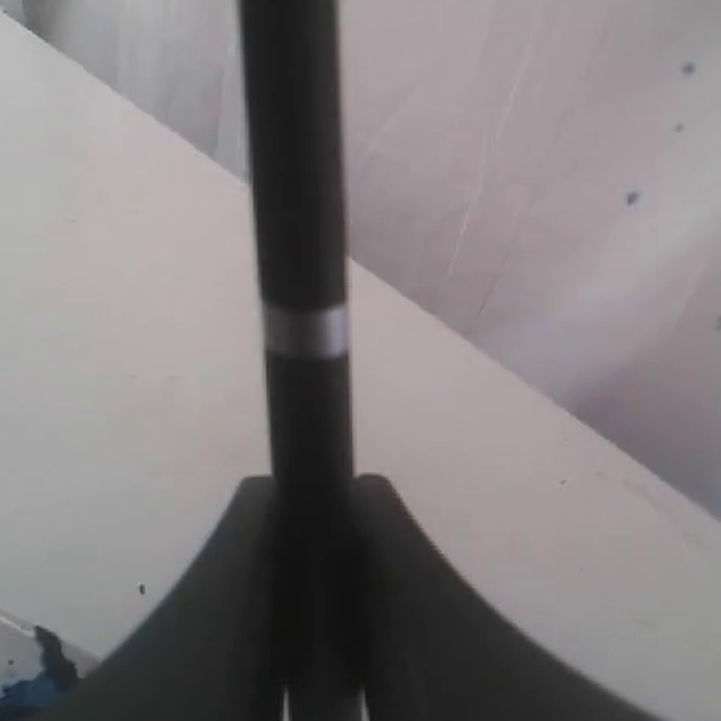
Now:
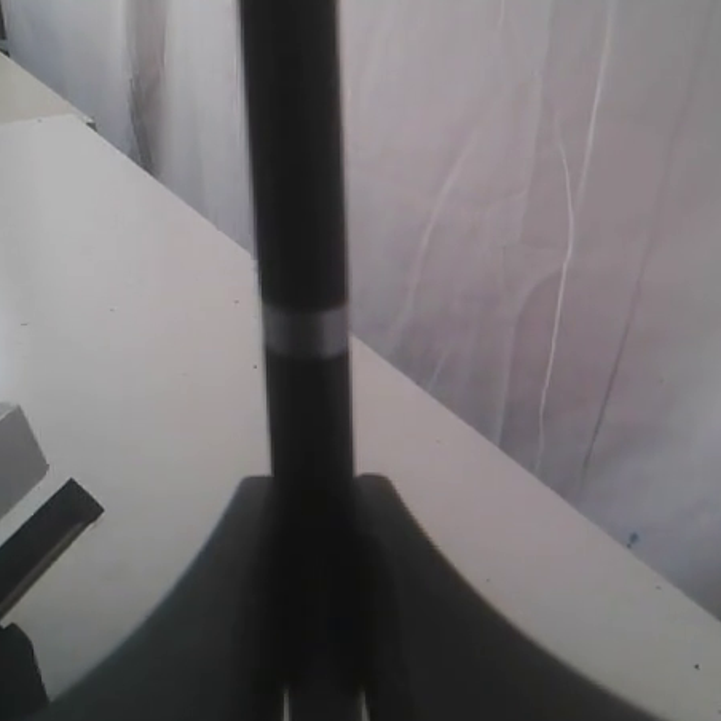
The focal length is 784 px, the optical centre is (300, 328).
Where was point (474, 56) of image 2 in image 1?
[422, 37]
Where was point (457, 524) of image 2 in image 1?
[431, 360]
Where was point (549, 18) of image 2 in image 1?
[485, 25]
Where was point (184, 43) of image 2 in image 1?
out of view
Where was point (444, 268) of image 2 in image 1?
[374, 186]
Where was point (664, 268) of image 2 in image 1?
[545, 204]
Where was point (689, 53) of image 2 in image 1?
[579, 73]
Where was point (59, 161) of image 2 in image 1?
[3, 55]
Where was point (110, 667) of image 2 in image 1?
on the gripper
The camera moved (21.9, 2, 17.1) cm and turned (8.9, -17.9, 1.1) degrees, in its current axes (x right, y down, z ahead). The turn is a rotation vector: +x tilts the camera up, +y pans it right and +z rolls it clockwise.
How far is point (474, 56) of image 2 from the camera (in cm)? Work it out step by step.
Match in image 1: (422, 37)
Lens distortion: small
With the camera's turn undone = (422, 37) rotated by (-8.9, 17.9, -1.1) degrees = (678, 143)
Disparity in x = 678 - 474 = 204 px
Pixels from centre = 678 - 300 = 378 px
Depth = (focal length * move right - pixels from centre * move ahead) / disparity = (784 * 21.9 - 378 * 17.1) / 204 = (17169.6 - 6463.8) / 204 = 10705.8 / 204 = 52.5 cm
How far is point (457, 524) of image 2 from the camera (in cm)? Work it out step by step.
Match in image 1: (431, 360)
Lens distortion: small
With the camera's turn undone = (431, 360) rotated by (-8.9, 17.9, -1.1) degrees = (714, 490)
Disparity in x = 714 - 457 = 257 px
Pixels from centre = 714 - 300 = 414 px
Depth = (focal length * move right - pixels from centre * move ahead) / disparity = (784 * 21.9 - 414 * 17.1) / 257 = (17169.6 - 7079.4) / 257 = 10090.2 / 257 = 39.3 cm
